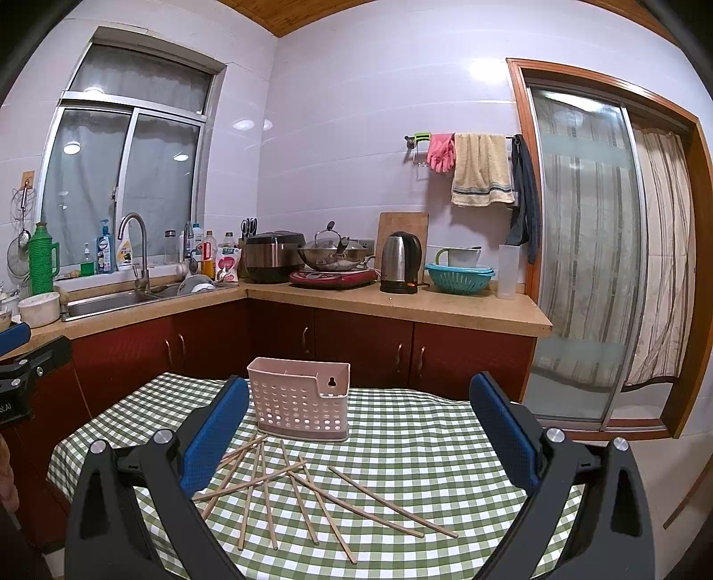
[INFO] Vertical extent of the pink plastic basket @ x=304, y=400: 144 mm.
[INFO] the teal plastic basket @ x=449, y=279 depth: 1014 mm.
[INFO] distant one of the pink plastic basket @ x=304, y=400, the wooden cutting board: The wooden cutting board.
